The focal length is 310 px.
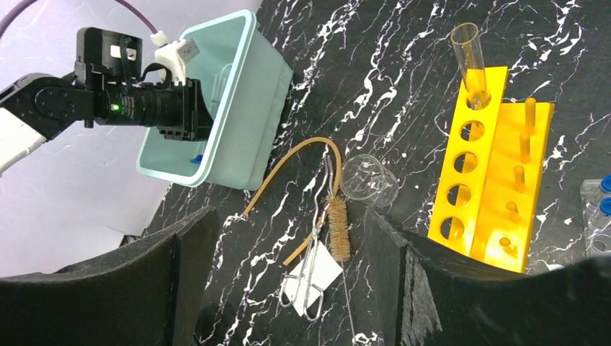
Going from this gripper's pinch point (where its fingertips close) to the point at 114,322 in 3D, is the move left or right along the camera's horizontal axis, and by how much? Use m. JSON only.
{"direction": "left", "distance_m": 0.034}

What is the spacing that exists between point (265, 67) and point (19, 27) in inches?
16.37

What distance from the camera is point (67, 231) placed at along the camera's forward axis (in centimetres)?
69.6

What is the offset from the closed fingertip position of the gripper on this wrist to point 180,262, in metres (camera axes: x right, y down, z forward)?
(-0.033, 0.011, -0.047)

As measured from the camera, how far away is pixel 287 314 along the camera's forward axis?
46.4cm

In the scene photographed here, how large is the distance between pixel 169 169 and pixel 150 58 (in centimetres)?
25.1

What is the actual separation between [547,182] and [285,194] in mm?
354

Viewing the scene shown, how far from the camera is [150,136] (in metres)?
0.570

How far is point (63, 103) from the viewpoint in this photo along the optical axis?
36.1cm

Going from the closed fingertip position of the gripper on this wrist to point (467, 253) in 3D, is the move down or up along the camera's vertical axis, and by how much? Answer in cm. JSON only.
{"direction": "down", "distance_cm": 4.9}

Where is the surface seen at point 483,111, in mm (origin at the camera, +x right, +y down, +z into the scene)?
(168, -61, 293)

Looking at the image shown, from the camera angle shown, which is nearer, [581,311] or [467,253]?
[581,311]

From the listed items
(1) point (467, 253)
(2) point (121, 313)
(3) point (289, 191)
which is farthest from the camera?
(3) point (289, 191)

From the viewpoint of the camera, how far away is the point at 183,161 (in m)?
0.622

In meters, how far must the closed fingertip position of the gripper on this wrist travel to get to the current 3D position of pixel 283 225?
0.372

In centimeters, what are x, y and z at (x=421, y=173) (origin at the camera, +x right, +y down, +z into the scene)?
(15.0, -0.4, 40.5)

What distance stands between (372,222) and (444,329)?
69 millimetres

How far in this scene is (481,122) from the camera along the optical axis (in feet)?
0.960

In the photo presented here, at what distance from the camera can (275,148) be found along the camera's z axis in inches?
22.55

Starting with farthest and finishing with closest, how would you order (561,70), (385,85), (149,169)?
(149,169) → (385,85) → (561,70)

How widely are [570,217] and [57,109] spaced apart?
565mm

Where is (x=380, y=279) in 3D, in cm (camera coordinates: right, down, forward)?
(2.9, 4.0, 12.0)

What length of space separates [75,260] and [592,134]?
96.9 cm

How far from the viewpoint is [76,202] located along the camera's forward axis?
68.4cm

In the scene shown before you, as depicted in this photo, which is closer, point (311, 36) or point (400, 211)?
point (400, 211)

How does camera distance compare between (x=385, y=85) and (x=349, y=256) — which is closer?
(x=349, y=256)

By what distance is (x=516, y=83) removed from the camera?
368 mm
